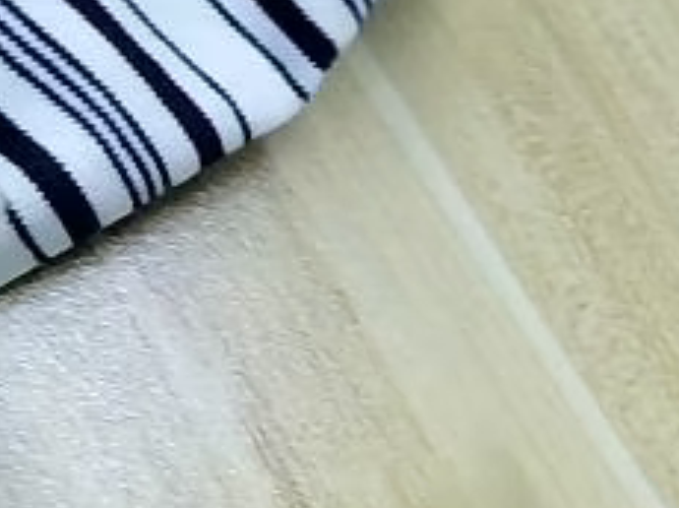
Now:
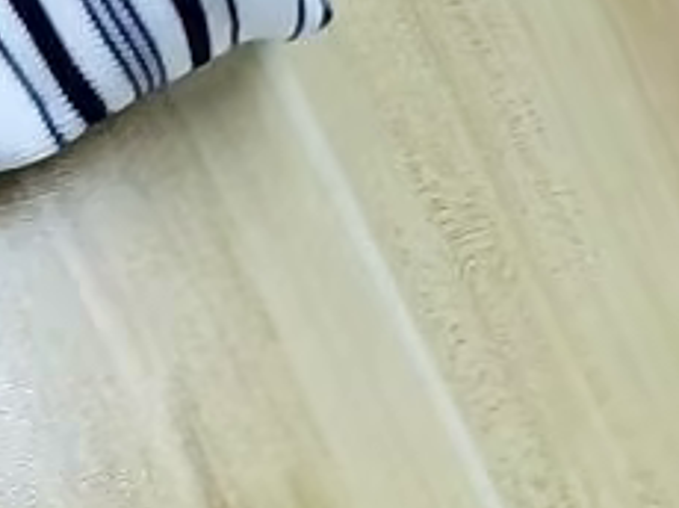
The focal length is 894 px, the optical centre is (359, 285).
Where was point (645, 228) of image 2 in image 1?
out of view
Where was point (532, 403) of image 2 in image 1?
out of view
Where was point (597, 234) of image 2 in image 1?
out of view
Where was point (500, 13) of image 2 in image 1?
out of view
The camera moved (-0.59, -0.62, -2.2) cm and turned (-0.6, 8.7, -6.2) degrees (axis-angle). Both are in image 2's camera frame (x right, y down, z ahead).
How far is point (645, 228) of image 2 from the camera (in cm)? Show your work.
Same point in image 1: out of view, so can't triangulate
Depth: about 20.3 cm
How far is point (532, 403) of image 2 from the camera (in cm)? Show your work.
Same point in image 1: out of view, so can't triangulate
Depth: about 17.0 cm
